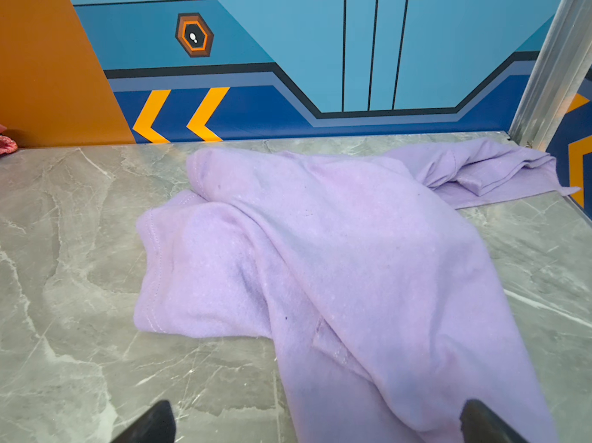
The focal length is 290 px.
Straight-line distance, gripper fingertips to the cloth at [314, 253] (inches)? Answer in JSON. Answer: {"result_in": 4.0}
